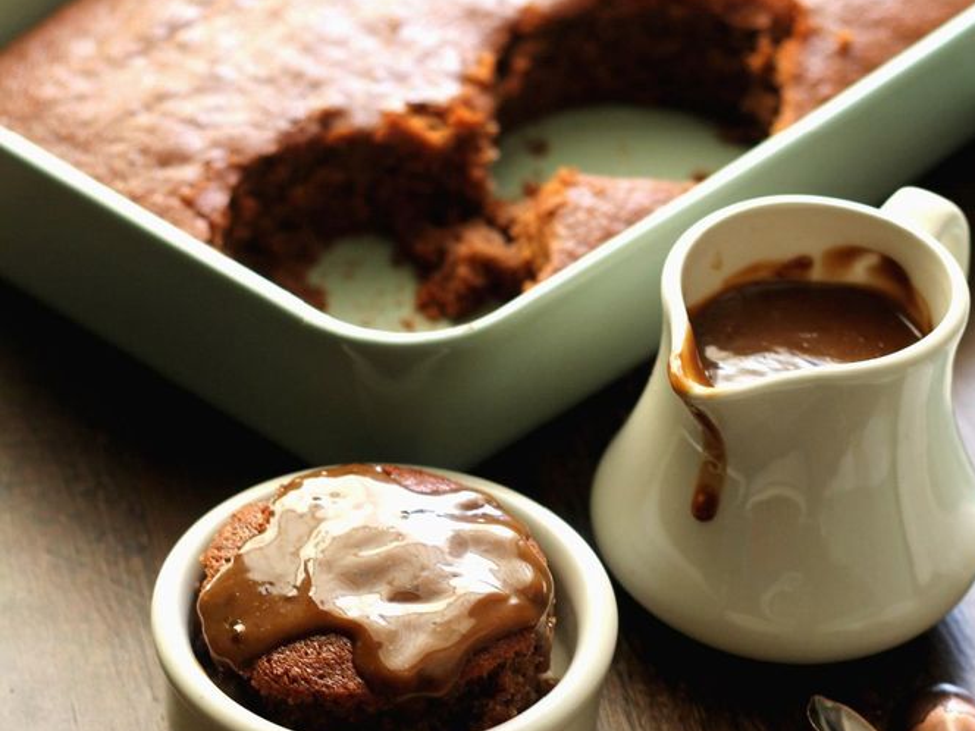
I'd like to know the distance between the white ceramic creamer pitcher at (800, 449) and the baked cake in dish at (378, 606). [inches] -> 3.8
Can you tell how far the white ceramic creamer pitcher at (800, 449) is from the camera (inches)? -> 24.7
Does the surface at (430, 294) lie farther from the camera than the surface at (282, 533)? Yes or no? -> Yes.
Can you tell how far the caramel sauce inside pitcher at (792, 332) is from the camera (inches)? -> 26.0
